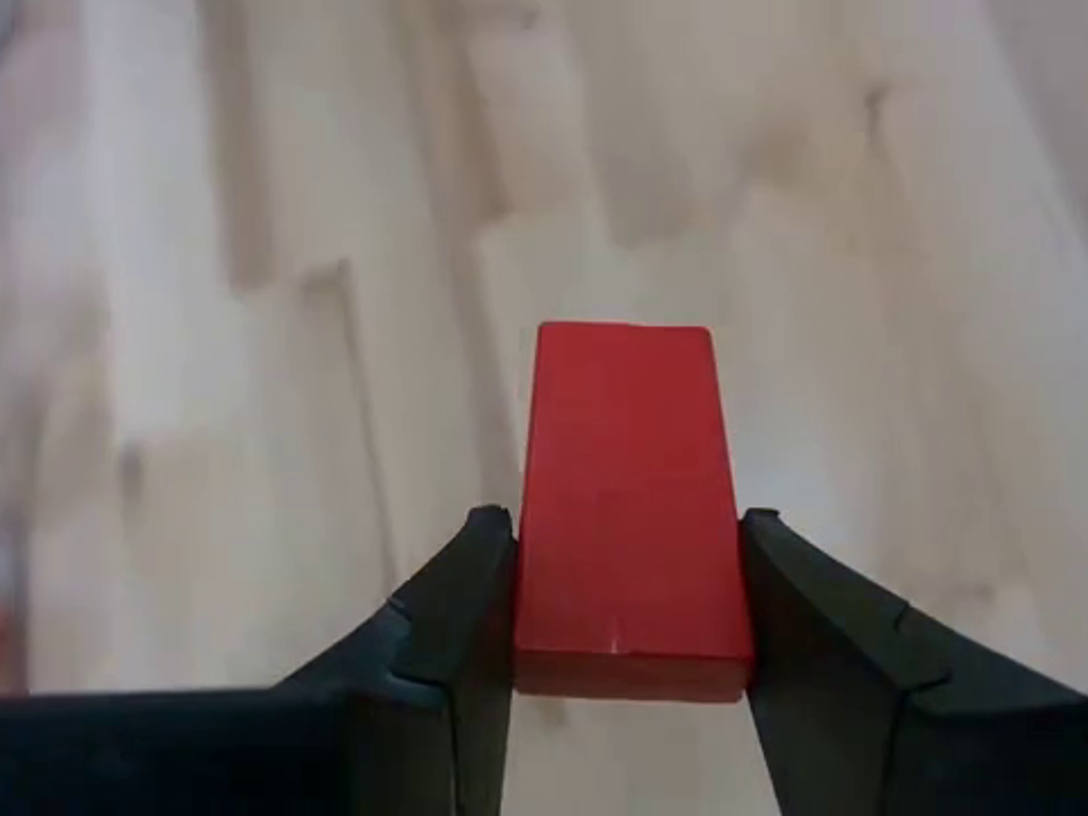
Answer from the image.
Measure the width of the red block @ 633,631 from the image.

29 millimeters

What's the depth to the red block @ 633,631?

89 millimeters

